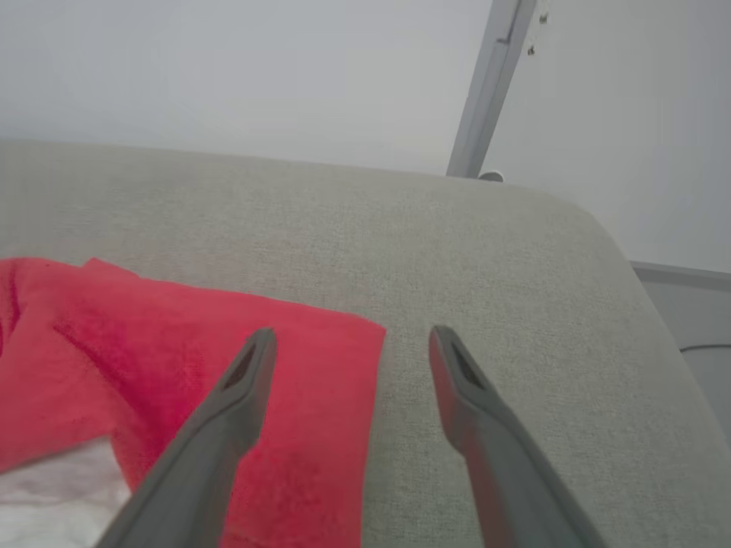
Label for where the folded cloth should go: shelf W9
Compare the spot at pixel (110, 187) with the spot at pixel (730, 189): which one is closer to the camera? Answer: the spot at pixel (110, 187)
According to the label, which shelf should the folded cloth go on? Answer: Shelf W9
Estimate the camera's range to the spot at pixel (113, 420). Answer in inches. Answer: about 5.8 inches
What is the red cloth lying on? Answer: A grey table-like surface
Distance of the spot at (148, 374) relative to the spot at pixel (335, 442)? Answer in inches. Answer: about 3.7 inches
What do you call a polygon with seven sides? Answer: A heptagon
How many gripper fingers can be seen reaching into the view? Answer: Two gripper fingers can be seen.
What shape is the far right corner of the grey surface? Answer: Rounded
distance from camera to the spot at (148, 374)? Answer in inches. Answer: about 6.8 inches
